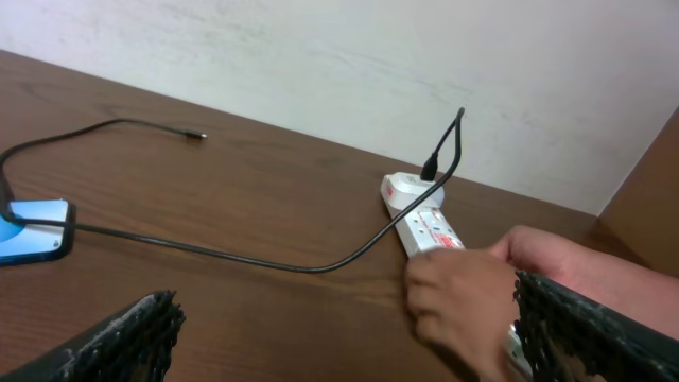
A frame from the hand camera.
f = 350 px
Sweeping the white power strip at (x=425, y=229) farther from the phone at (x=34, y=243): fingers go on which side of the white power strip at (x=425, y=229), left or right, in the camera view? left
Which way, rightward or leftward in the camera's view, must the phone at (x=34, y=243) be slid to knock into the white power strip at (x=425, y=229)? rightward
